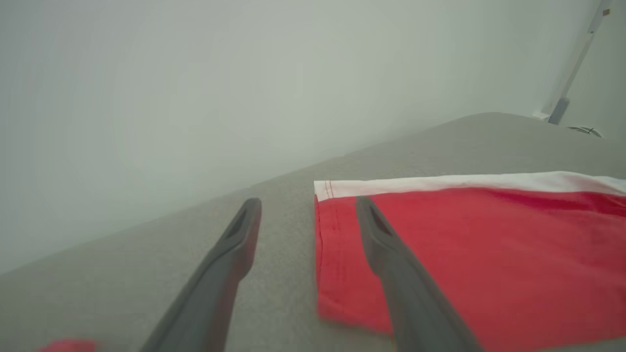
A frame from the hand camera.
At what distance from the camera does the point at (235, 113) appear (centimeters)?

37.4 cm.

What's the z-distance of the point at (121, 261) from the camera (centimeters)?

22.8 cm.

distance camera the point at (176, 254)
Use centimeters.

23.2 cm.

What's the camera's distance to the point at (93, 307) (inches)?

7.4 in.

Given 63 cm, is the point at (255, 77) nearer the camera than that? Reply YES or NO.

YES.

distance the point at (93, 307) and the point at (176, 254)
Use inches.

2.8 in.

